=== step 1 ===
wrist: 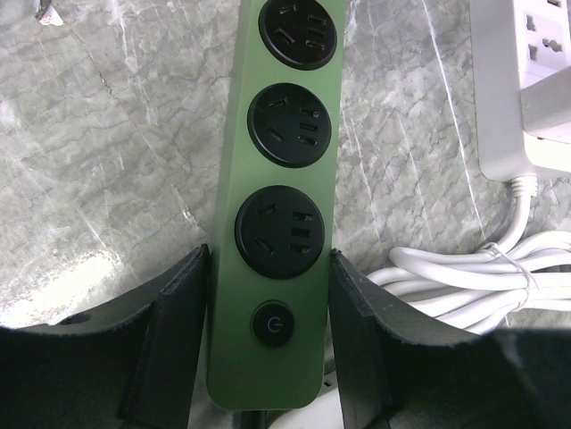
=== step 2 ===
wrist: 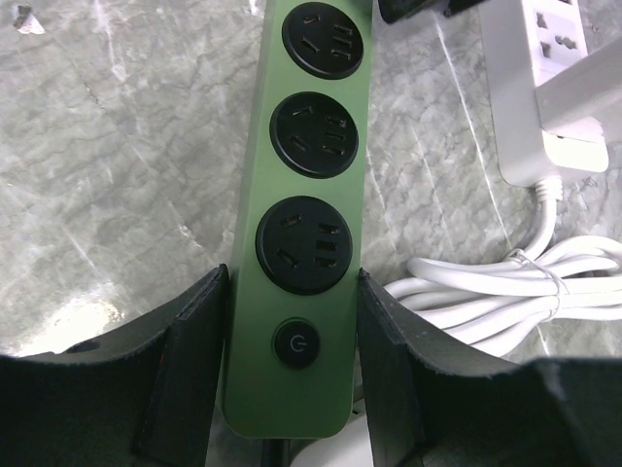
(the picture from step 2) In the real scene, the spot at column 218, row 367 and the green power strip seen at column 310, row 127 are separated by 93 mm, point to point.
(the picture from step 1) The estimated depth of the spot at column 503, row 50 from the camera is 211 mm.
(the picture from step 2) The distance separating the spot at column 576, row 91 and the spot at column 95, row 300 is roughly 236 mm.
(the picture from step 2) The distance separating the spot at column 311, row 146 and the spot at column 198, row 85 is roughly 66 mm.
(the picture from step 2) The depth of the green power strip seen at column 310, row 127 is 147 mm.
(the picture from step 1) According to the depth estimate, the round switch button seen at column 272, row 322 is 123 mm from the camera.
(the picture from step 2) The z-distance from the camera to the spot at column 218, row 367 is 127 mm.
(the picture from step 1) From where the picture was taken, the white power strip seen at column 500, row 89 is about 212 mm away.
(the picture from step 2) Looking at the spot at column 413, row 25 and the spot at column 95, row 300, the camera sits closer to the spot at column 95, row 300.
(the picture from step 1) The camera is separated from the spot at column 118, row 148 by 149 mm.
